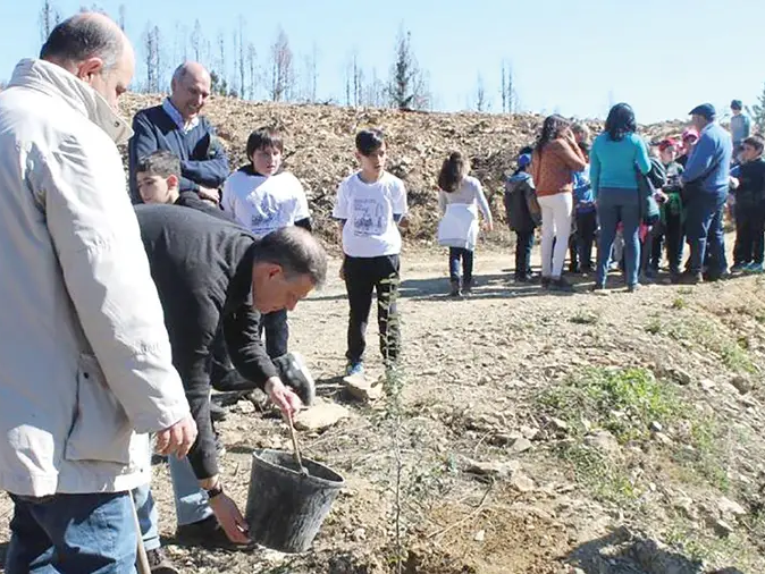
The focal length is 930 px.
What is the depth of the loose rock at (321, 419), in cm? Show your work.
Edge pixels: (296, 428), (341, 405)
Real span ~ 30.3 cm
Span in pixels = sqrt((341 - 296)**2 + (428 - 405)**2) = 51 px
Distance = focal length * real span / span in pixels = 930 * 30.3 / 51 = 552.5 cm
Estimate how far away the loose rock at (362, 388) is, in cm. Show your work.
Edge pixels: (344, 388), (383, 388)
Real span ~ 25.7 cm
Span in pixels = 383 - 344 = 39 px
Distance = focal length * real span / span in pixels = 930 * 25.7 / 39 = 612.8 cm
